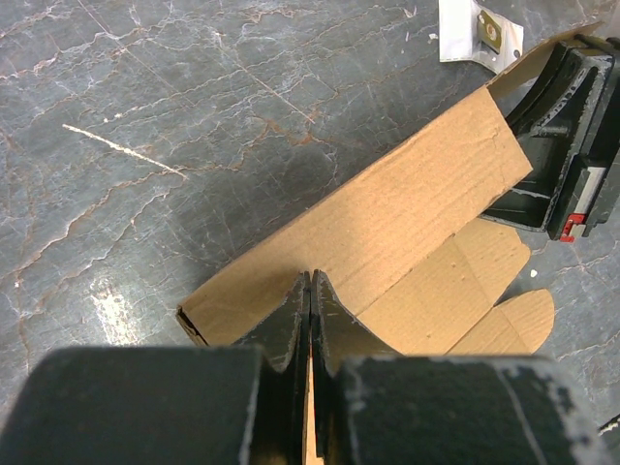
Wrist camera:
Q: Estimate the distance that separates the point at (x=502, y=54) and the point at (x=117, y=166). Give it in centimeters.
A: 29.6
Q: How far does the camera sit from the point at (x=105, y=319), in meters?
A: 0.206
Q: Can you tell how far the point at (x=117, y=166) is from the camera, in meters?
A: 0.211
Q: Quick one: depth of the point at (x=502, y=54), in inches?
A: 11.9
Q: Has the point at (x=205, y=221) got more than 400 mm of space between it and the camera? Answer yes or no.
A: No.
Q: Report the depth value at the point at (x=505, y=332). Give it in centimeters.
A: 29.1
